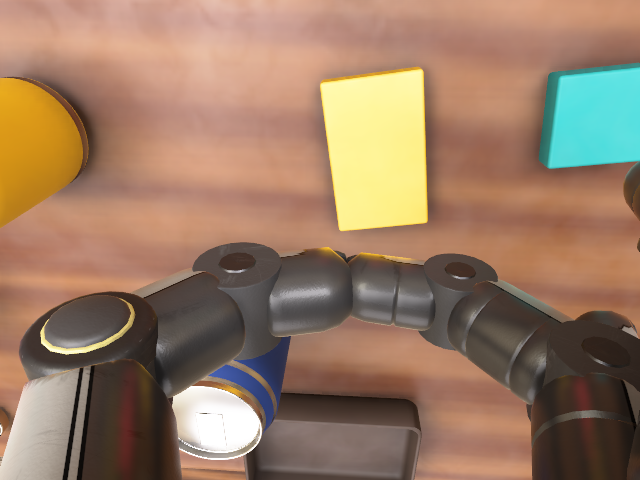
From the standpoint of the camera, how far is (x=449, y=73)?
9.51 inches

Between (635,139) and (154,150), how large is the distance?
273 millimetres

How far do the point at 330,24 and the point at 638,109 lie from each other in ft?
0.546

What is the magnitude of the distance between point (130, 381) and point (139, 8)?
8.64 inches

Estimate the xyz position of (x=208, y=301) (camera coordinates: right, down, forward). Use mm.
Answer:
(-29, 16, 114)

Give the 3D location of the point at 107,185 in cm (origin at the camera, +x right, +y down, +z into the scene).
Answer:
(-13.7, -3.5, 28.6)

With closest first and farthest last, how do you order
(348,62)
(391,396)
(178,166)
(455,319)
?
(455,319) < (348,62) < (178,166) < (391,396)

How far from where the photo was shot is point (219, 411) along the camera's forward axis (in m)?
0.224

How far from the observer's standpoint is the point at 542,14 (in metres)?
0.226

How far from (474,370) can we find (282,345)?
0.545 ft

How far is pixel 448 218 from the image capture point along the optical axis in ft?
0.926

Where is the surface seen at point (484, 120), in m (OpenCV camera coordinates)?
(0.094, -0.068, 0.252)

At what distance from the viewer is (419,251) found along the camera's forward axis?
29.5 cm

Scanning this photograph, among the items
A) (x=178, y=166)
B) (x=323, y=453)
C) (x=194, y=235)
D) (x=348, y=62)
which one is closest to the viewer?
(x=348, y=62)

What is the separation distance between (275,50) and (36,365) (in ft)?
0.661

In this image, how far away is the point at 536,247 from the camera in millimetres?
288

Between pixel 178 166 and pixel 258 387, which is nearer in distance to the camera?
pixel 258 387

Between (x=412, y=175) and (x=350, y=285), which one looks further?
(x=412, y=175)

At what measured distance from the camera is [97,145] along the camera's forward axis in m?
0.273

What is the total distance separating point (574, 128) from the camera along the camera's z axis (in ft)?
0.774

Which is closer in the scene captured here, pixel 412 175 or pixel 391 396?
pixel 412 175

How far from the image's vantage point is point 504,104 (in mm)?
247
